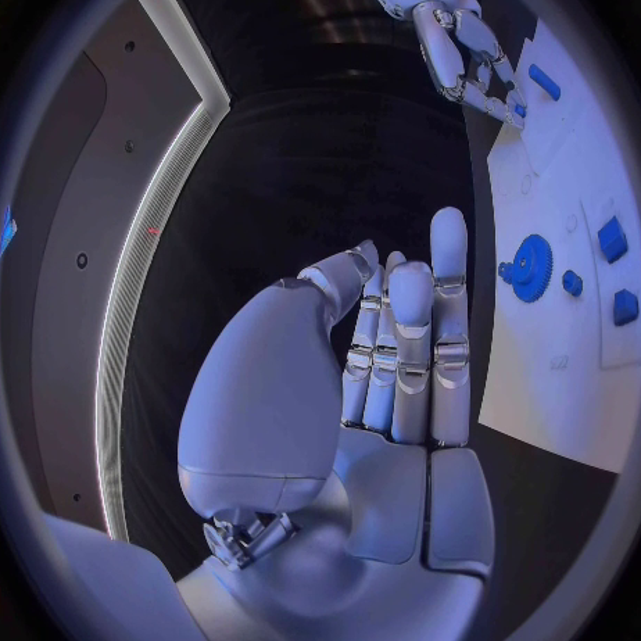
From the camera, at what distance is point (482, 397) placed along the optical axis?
192mm

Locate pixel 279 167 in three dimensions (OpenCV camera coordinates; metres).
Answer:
(-0.175, -0.515, 0.675)

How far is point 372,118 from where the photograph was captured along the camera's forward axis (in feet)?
1.92

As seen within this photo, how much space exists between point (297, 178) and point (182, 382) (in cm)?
87.0

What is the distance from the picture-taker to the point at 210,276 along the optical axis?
2.351 feet

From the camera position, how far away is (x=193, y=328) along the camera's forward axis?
72.0cm

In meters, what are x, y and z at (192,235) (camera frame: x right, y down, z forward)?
(-0.664, -0.349, 0.796)

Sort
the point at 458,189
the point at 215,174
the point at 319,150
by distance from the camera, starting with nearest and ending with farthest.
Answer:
the point at 458,189 → the point at 319,150 → the point at 215,174

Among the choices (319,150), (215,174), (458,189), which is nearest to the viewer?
(458,189)

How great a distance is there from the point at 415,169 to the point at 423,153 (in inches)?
3.36

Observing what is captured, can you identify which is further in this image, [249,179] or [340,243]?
[249,179]

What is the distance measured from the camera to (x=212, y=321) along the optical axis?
0.69 meters

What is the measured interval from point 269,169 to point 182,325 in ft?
2.27

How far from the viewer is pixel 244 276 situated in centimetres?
65.9

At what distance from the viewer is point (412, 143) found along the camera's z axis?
52.9 centimetres

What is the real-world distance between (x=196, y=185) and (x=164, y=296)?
550 mm

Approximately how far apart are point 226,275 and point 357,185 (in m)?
0.56

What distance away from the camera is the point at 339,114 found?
62.9 centimetres

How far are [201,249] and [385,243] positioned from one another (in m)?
0.79

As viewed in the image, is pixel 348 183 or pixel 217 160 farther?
pixel 217 160

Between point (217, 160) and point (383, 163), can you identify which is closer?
point (383, 163)

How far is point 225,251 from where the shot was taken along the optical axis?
70.4 centimetres

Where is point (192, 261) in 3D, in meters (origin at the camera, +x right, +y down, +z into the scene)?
(-0.624, -0.226, 0.768)
